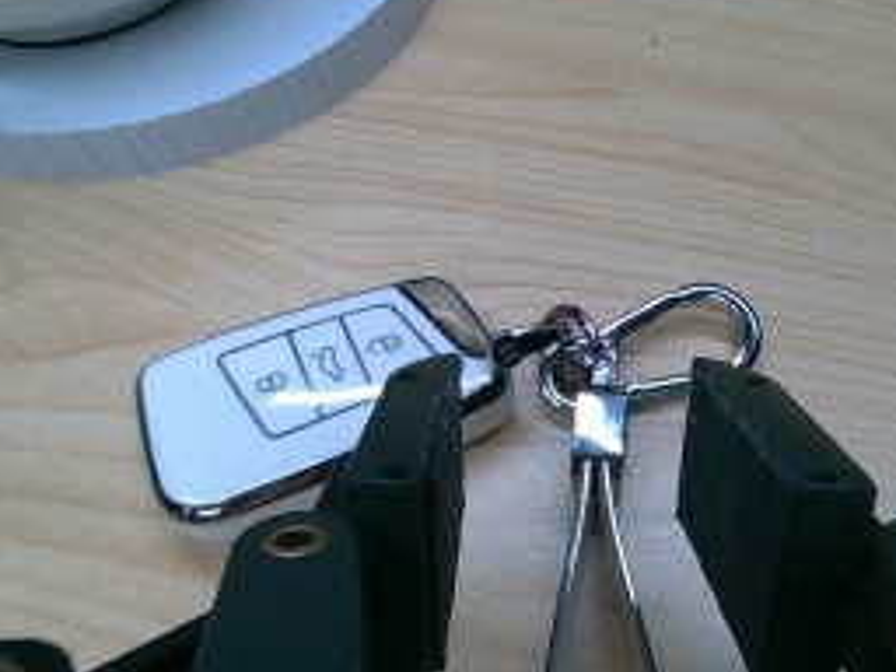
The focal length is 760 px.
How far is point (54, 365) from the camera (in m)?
0.163
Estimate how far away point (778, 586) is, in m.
0.076
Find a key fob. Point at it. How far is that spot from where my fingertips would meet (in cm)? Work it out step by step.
Where the fingertips would meet: at (573, 439), depth ≈ 11.2 cm
Key fob: at (253, 400), depth ≈ 13.7 cm
Ahead = object depth − fingertip depth = 13.7 − 11.2 = 2.5 cm
Right of the fingertips ≈ -5.6 cm
Down from the fingertips ≈ -0.5 cm
Distance = √(ahead² + right² + down²) = √(2.5² + (-5.6)² + (-0.5)²) = 6.2 cm
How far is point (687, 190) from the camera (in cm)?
18.0
